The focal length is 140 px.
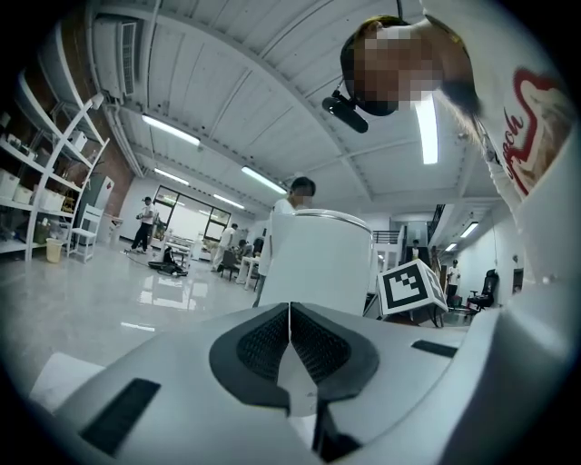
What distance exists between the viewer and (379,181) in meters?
2.487

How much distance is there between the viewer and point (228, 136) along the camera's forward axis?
220.6cm

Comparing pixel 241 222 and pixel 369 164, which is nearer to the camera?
pixel 369 164

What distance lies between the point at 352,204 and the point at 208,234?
15.694 ft

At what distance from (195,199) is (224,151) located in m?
2.941

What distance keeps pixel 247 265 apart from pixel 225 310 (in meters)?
1.837

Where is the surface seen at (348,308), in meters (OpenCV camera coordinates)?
(0.061, 0.077, 0.127)

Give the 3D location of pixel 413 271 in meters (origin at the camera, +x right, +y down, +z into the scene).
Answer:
(0.170, 0.051, 0.147)

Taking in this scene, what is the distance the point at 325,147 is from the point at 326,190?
1408mm

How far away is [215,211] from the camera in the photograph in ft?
14.876

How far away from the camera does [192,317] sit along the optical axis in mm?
1335

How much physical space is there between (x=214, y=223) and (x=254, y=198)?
5.621ft

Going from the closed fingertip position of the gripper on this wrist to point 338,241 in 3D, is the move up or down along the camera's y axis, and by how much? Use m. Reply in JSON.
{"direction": "up", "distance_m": 0.046}

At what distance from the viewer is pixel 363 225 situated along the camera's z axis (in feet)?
0.475

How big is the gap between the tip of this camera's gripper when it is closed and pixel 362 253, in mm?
85

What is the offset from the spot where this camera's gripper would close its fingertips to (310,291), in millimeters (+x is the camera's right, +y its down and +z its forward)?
(13, 6, 25)

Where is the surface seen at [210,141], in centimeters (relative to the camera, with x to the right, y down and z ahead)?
(-162.2, -191.5, 227.7)

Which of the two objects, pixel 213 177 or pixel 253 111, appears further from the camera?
pixel 213 177

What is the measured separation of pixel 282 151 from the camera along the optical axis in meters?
2.407

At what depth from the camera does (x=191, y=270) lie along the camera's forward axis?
3280 mm

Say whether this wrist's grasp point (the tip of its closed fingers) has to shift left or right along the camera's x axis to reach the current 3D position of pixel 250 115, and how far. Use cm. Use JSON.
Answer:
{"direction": "left", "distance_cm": 62.4}

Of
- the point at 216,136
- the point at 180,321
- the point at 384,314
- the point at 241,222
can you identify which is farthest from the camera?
the point at 241,222

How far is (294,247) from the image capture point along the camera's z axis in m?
0.153

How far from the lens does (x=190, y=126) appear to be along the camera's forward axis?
1.940 metres

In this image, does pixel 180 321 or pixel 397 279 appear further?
pixel 180 321

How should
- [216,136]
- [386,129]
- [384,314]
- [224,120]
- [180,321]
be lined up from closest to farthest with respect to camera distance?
[384,314] < [180,321] < [386,129] < [224,120] < [216,136]

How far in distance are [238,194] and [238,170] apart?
1.362 metres
